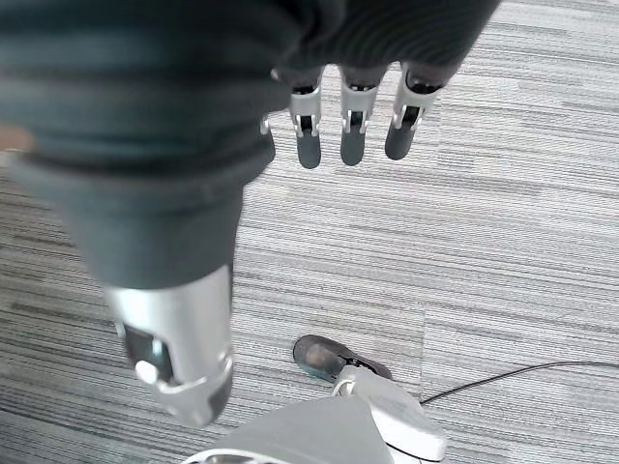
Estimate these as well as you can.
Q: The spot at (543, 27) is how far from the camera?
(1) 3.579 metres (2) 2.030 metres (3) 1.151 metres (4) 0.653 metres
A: (4)
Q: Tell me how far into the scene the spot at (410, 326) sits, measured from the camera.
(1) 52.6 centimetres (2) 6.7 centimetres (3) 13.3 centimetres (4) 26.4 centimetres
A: (1)
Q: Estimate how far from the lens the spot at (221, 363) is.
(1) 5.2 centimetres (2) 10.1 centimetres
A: (2)
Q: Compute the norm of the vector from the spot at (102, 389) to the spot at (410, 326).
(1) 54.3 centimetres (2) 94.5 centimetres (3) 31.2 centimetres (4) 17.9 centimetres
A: (1)
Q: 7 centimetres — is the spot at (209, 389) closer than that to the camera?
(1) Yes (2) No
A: (2)
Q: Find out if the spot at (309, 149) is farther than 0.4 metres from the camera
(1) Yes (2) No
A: (2)
